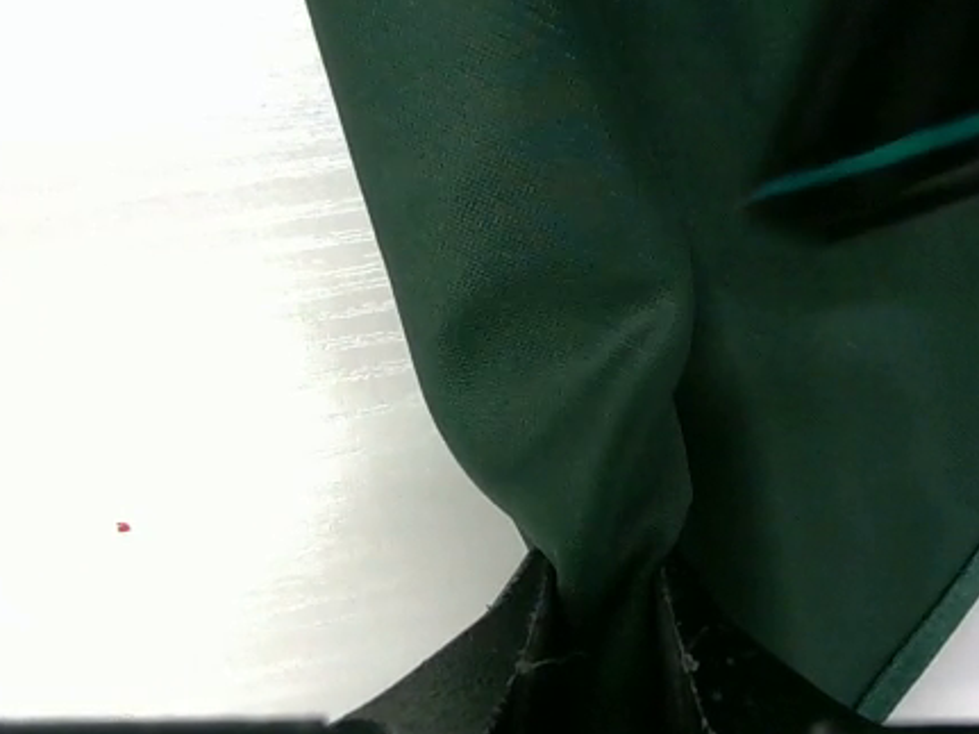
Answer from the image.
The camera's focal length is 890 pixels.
Q1. how far ahead of the gripper tips is the dark green napkin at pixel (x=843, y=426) along its axis
In cm, please. Roughly is fine.
A1. 3 centimetres

Q2. For the next grasp on the dark green napkin, shift left or shift right?
A) left
B) right
A2. B

